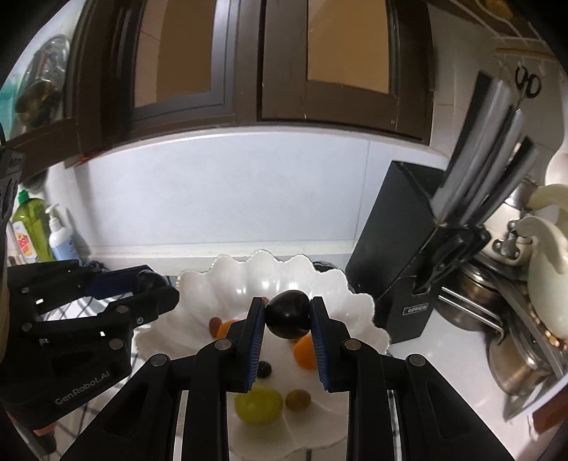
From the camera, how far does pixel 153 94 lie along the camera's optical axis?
334 millimetres

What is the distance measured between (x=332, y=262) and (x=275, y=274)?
0.119 m

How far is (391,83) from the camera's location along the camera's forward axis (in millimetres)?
313

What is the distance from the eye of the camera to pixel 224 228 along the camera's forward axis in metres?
0.362

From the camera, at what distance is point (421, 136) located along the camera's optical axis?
0.357 metres

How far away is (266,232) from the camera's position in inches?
14.75

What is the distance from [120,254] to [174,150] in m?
0.250

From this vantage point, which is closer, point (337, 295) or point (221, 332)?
point (221, 332)

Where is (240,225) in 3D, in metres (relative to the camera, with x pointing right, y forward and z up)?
(-0.079, 0.363, 0.032)

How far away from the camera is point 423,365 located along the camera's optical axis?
60 mm

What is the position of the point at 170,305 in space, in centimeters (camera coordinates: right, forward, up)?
(-8.2, 13.5, -4.3)

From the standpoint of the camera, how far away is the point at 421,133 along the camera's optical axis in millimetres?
354

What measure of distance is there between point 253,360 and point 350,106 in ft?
1.330

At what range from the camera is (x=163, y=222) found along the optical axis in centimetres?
34.3

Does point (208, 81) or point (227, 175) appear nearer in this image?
point (227, 175)

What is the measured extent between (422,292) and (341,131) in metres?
0.285

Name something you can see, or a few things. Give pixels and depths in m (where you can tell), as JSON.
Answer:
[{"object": "black knife block", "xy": [400, 270], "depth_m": 0.208}, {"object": "white scalloped bowl", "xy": [358, 312], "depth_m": 0.259}, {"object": "large green grape", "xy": [258, 404], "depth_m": 0.160}, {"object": "reddish fruit", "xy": [214, 325]}, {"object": "small olive-brown grape", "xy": [298, 400], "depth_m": 0.183}, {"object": "small dark grape", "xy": [264, 369], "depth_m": 0.222}]

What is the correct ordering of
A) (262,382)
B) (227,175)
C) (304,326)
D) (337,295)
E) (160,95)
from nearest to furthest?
(304,326) < (262,382) < (337,295) < (227,175) < (160,95)
